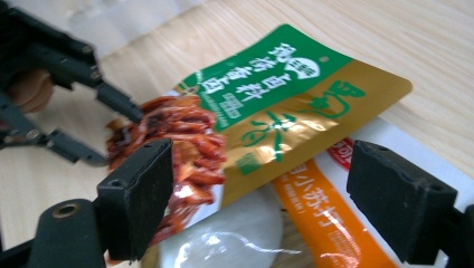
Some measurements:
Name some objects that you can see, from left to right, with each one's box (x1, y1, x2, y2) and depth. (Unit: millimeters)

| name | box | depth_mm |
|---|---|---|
| green gold snack packet | [110, 25, 411, 242] | 192 |
| orange white snack packet | [272, 118, 474, 268] | 165 |

